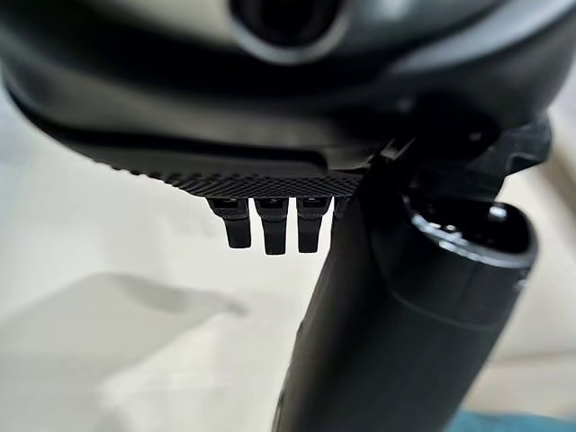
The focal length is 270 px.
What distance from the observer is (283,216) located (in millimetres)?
141

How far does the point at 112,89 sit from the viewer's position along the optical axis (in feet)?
0.172

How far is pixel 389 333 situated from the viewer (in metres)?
0.065

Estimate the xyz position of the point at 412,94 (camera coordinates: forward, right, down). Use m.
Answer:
(0.052, 0.021, -0.025)

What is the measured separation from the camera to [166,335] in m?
0.236

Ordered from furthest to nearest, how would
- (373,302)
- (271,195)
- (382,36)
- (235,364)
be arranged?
(235,364) → (271,195) → (373,302) → (382,36)

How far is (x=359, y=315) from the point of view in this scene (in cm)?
7.0

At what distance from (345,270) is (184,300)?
223 millimetres

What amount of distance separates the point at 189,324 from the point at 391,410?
0.737ft

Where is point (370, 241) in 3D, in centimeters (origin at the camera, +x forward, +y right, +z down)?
(6.6, 1.7, 0.4)

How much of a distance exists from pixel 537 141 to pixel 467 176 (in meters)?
0.019

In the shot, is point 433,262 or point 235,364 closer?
point 433,262

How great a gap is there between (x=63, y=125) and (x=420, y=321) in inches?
3.58

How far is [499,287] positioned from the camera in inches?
2.20

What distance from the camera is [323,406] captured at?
7.9 centimetres

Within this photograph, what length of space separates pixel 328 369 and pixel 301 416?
2.5 centimetres

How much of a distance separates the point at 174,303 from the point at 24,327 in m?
0.098

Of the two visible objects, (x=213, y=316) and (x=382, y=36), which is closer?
(x=382, y=36)

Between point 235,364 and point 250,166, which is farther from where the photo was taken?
point 235,364

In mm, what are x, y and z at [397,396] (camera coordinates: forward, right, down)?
(67, 24, 42)

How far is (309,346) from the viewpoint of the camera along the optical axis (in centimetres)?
8.6

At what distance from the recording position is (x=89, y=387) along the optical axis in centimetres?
19.4

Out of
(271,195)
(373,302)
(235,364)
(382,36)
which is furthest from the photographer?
(235,364)
